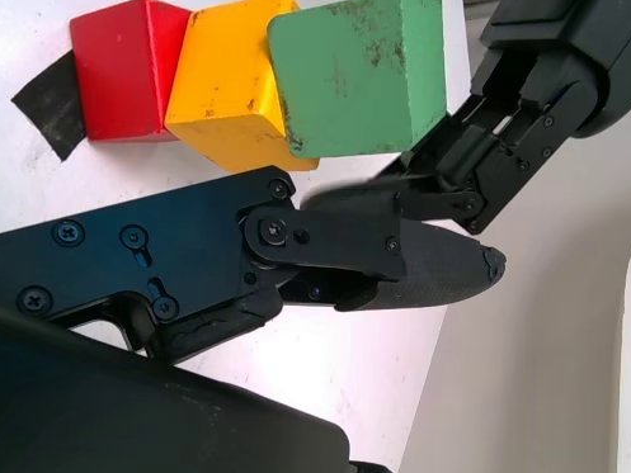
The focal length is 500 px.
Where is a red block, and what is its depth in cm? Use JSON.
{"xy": [126, 42], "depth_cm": 19.1}
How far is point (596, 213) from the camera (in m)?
1.116
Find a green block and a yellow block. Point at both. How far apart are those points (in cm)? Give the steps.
Green block: pixel (357, 64), depth ~ 16.3 cm
Yellow block: pixel (225, 112), depth ~ 17.8 cm
Offset in the image plane ~ 4.7 cm
Depth offset = 17.8 - 16.3 = 1.5 cm
Total distance = sqrt(offset in the image plane**2 + depth offset**2) = sqrt(4.7**2 + 1.5**2) = 4.9 cm
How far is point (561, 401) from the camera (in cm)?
87.1
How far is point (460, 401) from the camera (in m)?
0.903
